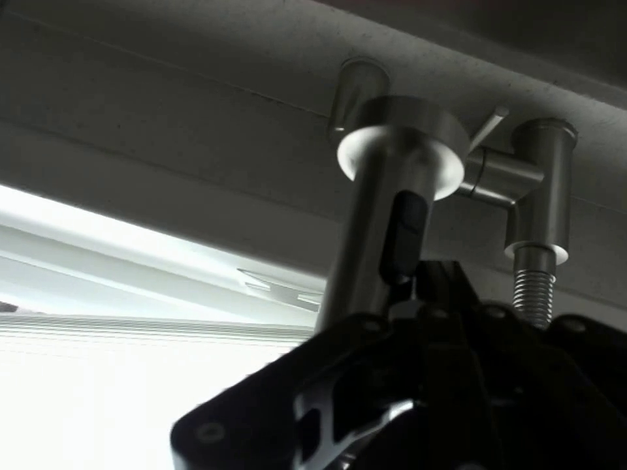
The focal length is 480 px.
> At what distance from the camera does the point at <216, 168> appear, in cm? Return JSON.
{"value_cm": 42.1}
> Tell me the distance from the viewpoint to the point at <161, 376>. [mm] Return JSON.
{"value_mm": 394}
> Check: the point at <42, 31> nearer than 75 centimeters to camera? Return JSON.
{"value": true}
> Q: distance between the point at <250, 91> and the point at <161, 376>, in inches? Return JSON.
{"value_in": 10.4}
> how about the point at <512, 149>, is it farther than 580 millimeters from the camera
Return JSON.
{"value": false}
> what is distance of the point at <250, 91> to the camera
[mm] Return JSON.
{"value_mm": 455}
